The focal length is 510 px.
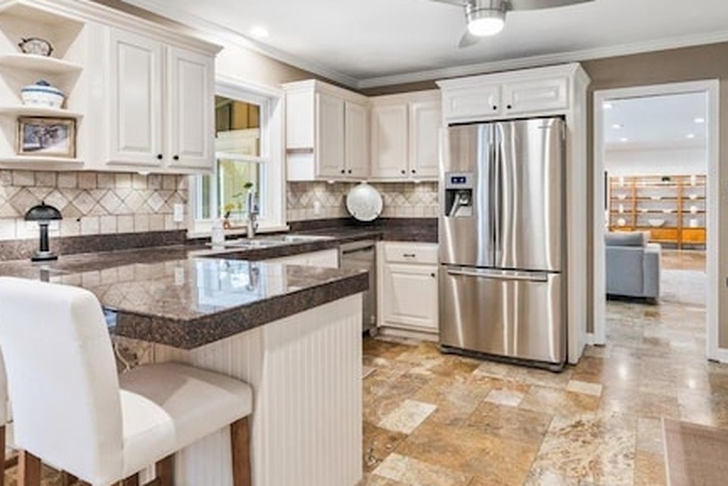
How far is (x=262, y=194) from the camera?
428 centimetres

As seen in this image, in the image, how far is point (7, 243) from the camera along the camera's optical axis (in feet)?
8.21

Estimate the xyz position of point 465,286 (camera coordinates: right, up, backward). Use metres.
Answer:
(0.79, -0.32, -4.01)

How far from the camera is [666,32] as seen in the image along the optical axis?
366cm

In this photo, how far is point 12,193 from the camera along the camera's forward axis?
2.52 meters

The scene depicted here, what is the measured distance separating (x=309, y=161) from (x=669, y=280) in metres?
6.21

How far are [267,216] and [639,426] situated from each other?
296 centimetres

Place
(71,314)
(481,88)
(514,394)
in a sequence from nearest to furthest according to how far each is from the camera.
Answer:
(71,314) < (514,394) < (481,88)

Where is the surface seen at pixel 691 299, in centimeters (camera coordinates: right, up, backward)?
(396, -66, -623)

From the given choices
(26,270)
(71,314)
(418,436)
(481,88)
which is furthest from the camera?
(481,88)

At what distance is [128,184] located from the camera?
3.05 meters

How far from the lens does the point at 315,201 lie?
4741 mm

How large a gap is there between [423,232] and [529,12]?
2.04 metres

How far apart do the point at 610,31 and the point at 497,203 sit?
1507mm

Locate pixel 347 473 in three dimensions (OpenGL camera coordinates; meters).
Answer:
(-0.06, -0.87, -2.04)

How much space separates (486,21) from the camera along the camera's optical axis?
270 cm

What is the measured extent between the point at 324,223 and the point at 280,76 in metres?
1.40

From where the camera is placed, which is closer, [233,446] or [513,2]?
[233,446]

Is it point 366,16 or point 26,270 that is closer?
point 26,270

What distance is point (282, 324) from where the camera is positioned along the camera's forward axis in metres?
1.64

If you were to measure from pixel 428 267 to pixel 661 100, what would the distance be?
4.47m

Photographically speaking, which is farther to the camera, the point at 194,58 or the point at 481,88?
the point at 481,88

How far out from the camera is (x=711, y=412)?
9.91ft
